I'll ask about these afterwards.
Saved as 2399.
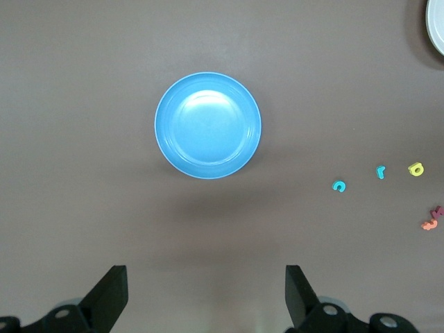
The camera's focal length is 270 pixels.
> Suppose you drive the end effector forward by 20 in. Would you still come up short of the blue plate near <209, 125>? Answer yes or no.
No.
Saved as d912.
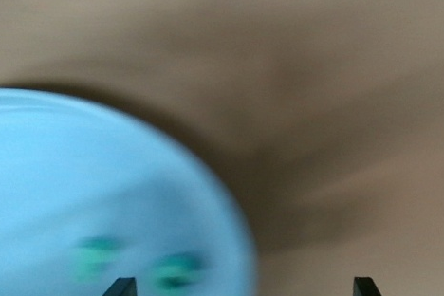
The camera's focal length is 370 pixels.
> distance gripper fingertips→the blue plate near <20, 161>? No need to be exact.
5 in.
